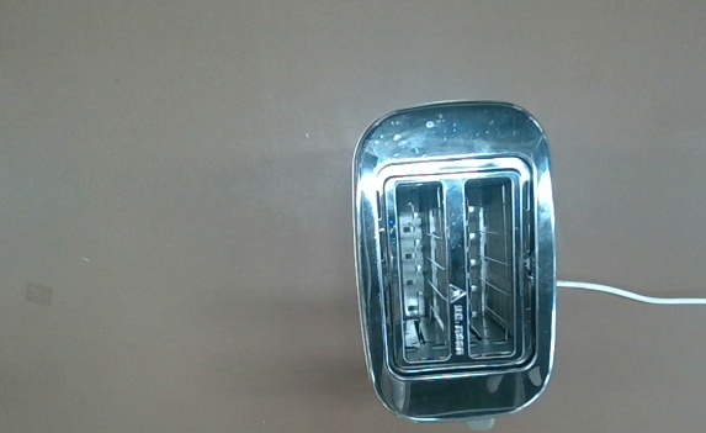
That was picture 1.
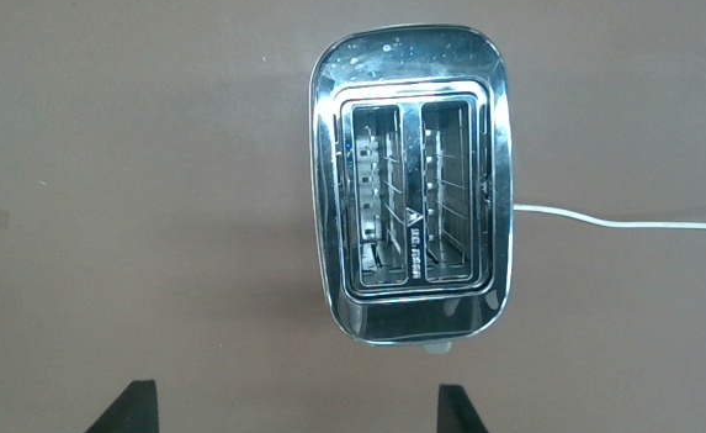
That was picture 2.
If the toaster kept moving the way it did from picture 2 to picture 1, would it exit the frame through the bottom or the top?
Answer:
the bottom
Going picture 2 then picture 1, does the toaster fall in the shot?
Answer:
yes
